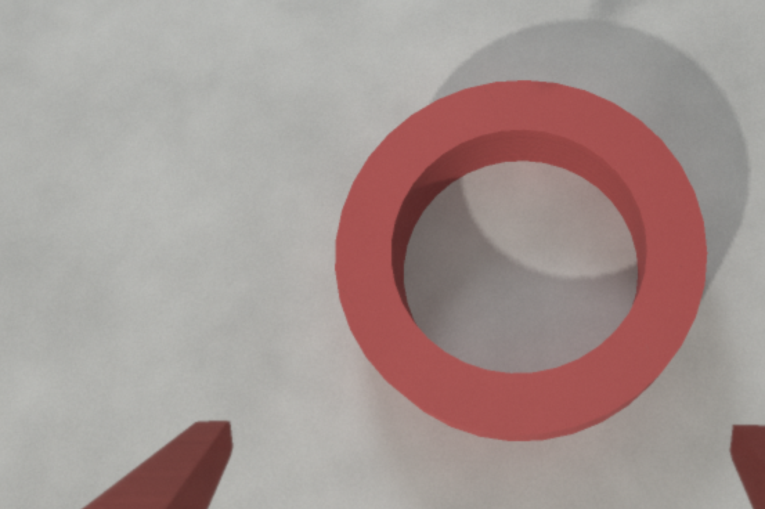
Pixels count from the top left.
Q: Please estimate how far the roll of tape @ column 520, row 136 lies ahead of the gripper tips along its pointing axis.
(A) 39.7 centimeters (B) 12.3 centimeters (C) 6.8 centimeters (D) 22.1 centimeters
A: B
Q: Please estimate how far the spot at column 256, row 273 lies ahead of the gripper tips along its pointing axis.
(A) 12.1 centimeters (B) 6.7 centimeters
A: A
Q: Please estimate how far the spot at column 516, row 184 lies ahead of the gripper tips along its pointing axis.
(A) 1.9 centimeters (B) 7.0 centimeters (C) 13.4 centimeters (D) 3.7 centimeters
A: C
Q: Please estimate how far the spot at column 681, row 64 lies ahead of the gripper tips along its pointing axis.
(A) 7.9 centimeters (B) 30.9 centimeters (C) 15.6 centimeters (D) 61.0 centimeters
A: C
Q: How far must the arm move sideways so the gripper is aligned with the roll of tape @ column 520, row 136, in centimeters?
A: Right: 1.2 centimeters
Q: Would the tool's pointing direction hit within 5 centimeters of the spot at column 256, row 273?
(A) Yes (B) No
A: B
